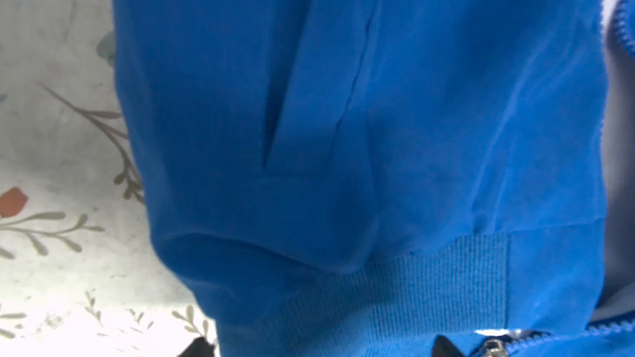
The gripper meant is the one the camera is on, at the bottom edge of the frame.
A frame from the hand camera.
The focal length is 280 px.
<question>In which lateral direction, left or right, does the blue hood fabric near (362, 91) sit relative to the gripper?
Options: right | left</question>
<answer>right</answer>
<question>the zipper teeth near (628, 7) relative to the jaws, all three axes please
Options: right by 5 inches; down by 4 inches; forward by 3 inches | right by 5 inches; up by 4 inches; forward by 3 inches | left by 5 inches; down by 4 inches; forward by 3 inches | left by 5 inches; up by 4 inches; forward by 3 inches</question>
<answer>right by 5 inches; up by 4 inches; forward by 3 inches</answer>
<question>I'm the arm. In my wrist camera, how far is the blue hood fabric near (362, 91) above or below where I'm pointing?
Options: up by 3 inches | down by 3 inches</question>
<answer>up by 3 inches</answer>
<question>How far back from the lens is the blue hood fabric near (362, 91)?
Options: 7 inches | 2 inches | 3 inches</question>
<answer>3 inches</answer>
